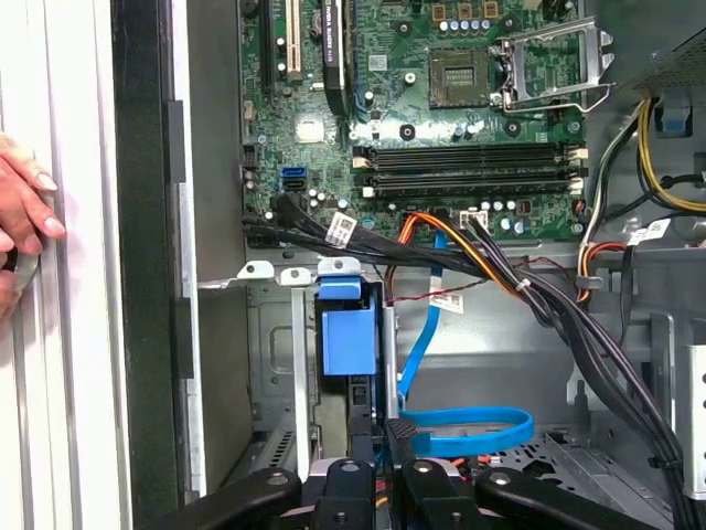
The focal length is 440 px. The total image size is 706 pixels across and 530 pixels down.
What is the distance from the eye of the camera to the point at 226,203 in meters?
0.266

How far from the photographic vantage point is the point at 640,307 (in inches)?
9.86

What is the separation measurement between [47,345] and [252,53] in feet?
0.913

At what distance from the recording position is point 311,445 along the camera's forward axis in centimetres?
18.6

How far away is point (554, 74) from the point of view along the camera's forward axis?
30.9 cm

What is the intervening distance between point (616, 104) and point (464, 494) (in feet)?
1.003

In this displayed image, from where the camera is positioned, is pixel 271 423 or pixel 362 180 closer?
pixel 362 180

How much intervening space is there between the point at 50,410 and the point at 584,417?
0.418 m

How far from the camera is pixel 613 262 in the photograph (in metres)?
0.268

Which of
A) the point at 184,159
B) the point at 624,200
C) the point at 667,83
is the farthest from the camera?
the point at 624,200

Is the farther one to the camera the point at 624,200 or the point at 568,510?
the point at 624,200

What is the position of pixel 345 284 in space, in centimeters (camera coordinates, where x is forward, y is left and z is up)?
(17.2, 0.2, -0.6)

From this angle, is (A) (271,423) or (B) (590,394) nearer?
(B) (590,394)

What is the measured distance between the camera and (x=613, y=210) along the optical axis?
0.318 metres

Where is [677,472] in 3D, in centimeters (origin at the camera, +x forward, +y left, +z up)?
(19.4, -14.7, -9.0)

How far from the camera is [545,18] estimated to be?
12.14 inches

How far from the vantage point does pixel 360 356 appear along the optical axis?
178mm

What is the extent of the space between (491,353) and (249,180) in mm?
220

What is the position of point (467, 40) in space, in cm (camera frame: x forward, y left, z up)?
(31.1, -8.4, 16.5)

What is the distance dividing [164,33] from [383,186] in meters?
0.170

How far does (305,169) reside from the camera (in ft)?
1.021

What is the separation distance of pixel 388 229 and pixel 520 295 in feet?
0.337

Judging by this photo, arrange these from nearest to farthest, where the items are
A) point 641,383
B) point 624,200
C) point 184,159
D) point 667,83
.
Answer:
point 184,159, point 641,383, point 667,83, point 624,200
